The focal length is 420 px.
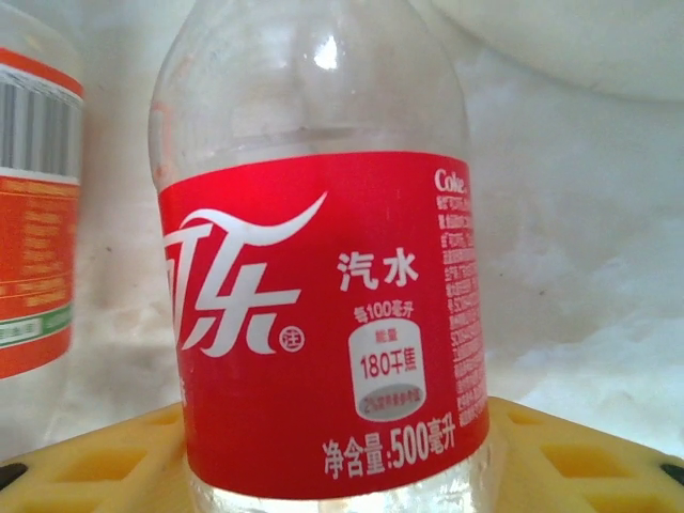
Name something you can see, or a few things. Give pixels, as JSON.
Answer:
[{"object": "clear cola bottle", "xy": [321, 321]}]

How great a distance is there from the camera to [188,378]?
64mm

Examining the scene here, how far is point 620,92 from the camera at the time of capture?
0.398ft

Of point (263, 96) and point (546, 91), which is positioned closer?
point (263, 96)

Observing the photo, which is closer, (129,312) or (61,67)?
(61,67)

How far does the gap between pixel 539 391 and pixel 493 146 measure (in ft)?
0.26

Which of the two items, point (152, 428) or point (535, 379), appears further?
point (535, 379)

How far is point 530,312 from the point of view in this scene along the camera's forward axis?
0.428ft

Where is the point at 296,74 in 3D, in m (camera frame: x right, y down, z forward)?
(-0.007, -0.028, 0.063)

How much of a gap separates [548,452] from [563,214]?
0.08m

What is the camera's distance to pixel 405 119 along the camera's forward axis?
0.06m

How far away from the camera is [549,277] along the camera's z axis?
13.0 centimetres

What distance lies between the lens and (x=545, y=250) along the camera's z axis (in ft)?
0.42

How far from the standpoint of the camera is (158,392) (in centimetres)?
13.7

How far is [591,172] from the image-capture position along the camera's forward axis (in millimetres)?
128

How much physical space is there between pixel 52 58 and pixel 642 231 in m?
0.17

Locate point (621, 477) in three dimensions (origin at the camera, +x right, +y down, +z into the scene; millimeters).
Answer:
(41, 32, 62)

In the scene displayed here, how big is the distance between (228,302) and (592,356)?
120 millimetres
